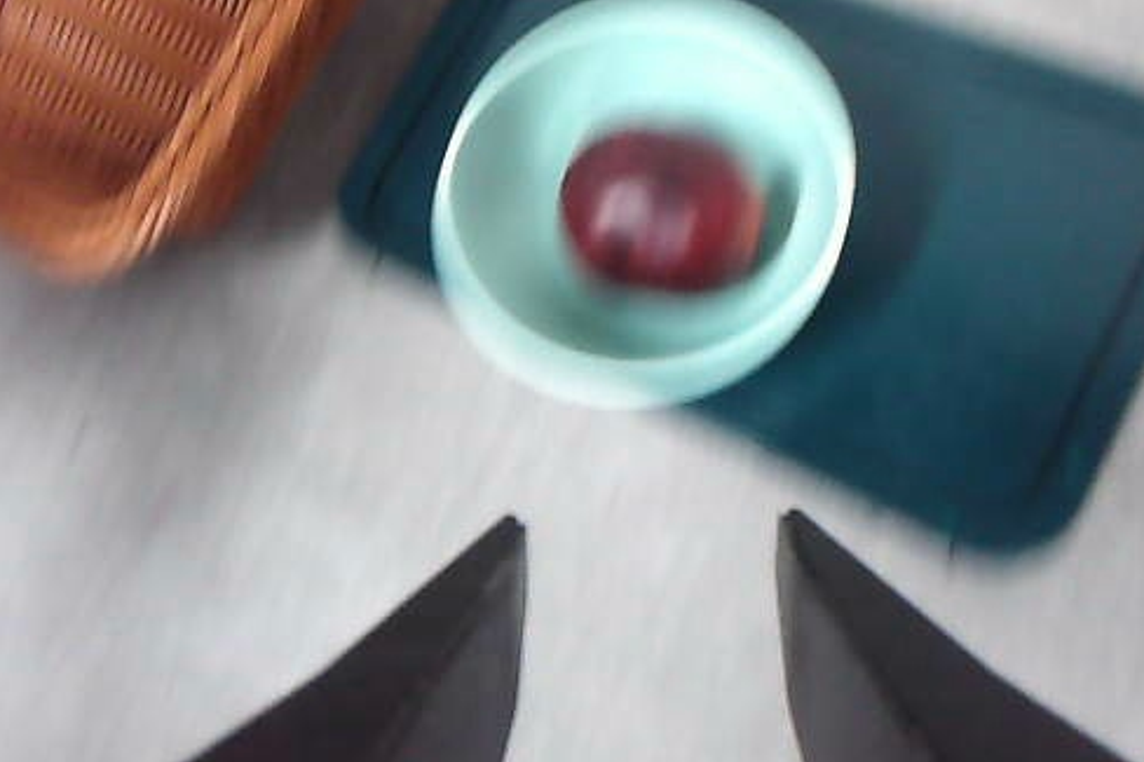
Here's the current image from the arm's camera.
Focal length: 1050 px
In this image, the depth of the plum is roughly 0.29 m.
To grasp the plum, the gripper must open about 0.06 m.
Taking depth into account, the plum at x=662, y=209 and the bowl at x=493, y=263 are 0.06 m apart.
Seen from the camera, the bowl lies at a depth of 0.32 m.
